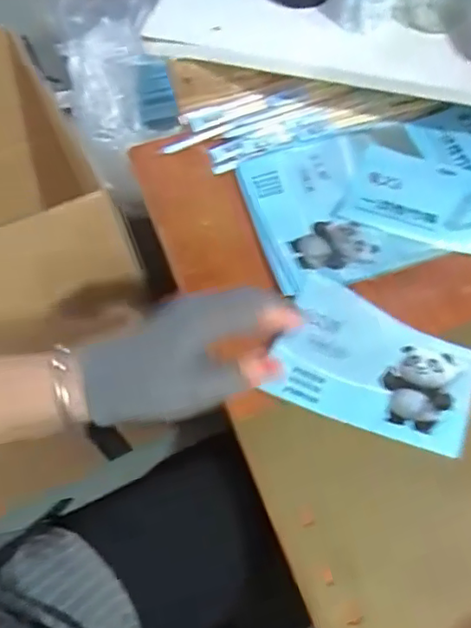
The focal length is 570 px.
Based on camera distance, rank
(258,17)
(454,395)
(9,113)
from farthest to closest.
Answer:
(9,113) → (258,17) → (454,395)

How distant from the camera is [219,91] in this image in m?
0.70

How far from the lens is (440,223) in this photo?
0.62 meters

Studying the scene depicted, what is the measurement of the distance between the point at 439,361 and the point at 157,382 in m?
0.30

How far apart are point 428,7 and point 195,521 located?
63.0 cm

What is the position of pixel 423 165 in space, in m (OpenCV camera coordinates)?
(0.223, -0.174, 0.639)

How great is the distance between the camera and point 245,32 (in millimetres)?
670

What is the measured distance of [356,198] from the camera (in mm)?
641

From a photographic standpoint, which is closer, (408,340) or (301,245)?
(408,340)

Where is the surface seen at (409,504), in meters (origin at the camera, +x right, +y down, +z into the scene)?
(0.149, 0.161, 0.470)

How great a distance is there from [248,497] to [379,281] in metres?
0.26

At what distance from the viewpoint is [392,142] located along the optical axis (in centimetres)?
66.8

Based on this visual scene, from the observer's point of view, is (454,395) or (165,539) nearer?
(454,395)

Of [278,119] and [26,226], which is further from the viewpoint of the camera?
[278,119]

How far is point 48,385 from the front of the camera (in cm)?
39.0

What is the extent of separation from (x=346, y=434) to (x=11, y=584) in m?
0.29

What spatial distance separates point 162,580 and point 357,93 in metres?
0.59

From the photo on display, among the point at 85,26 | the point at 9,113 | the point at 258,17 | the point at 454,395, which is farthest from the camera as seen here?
the point at 85,26

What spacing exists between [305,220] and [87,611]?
0.42m

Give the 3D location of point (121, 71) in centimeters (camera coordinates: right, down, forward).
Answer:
(-19.3, -43.6, 106.8)

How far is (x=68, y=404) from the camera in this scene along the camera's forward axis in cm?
40.1

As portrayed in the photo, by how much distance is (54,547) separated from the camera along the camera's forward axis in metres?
0.53

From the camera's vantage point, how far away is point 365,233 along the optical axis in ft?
2.04
